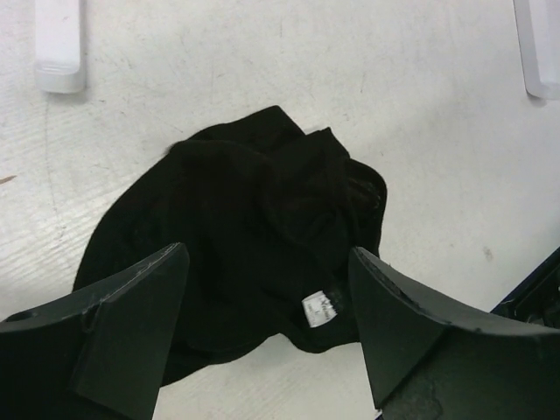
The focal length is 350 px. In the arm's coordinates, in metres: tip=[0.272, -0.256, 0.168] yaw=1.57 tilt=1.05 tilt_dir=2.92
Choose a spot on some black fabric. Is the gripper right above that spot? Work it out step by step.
Black fabric: pixel (269, 203)
Spot straight below the gripper: (216, 254)
Offset right in the picture ≈ 0.040 m
Offset up in the picture ≈ 0.042 m
Picture right, in the arm's axes = (cos(yaw), sin(yaw)) = (cos(1.57), sin(1.57)) = (0.001, 1.000)
Picture up, in the arm's axes = (-sin(yaw), cos(yaw)) = (-1.000, 0.001)
Move = offset right × picture right + offset up × picture up = 0.040 × (0.001, 1.000) + 0.042 × (-1.000, 0.001) = (-0.042, 0.040) m
Goal = tip + move = (0.272, -0.256) + (-0.042, 0.040) = (0.230, -0.216) m
Length of the move = √((-0.042)² + 0.040²) = 0.058 m
Lined up (within 0.02 m)? 0.058 ≥ 0.02, so no
